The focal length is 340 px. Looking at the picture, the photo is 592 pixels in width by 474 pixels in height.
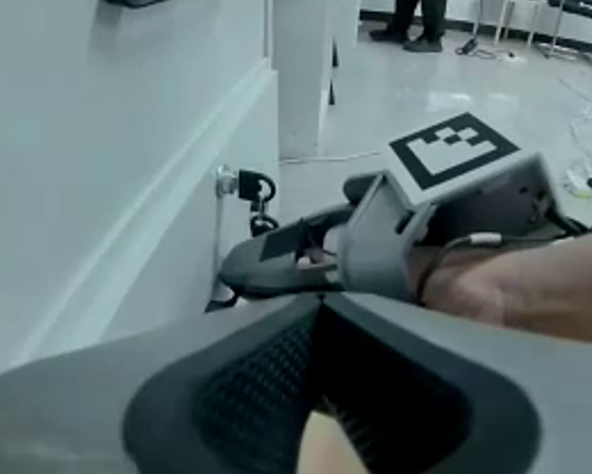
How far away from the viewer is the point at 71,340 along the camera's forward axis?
4.55 inches

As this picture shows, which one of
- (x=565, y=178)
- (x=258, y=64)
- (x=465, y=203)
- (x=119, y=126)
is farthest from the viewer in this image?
(x=565, y=178)

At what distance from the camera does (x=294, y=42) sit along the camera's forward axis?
0.727 m

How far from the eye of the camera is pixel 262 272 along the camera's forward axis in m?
0.198

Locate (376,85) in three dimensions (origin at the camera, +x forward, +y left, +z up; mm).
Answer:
(1387, -362, 654)

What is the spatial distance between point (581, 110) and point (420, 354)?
192.9cm

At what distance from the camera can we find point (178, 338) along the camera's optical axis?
0.089m

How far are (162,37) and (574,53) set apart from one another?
344.5 centimetres

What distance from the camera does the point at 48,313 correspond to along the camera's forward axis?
10.3cm

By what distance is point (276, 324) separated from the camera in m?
0.096

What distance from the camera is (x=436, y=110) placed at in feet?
4.044

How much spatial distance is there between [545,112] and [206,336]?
1715mm

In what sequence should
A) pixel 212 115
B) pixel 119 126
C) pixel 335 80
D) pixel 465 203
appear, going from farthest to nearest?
pixel 335 80, pixel 212 115, pixel 465 203, pixel 119 126

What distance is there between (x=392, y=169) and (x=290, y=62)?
0.721 m

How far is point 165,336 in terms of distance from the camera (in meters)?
0.090

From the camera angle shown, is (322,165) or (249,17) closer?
(249,17)

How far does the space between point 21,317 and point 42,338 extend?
13 millimetres

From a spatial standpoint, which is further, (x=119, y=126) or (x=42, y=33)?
(x=119, y=126)

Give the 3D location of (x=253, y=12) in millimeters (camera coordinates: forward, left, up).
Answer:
(228, 35, 172)

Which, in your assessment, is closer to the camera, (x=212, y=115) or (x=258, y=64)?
(x=212, y=115)

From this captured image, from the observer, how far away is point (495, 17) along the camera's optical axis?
6.992 feet

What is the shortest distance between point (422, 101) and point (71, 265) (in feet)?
4.689

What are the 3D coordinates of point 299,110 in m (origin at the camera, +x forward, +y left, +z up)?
(0.860, -0.008, 0.328)
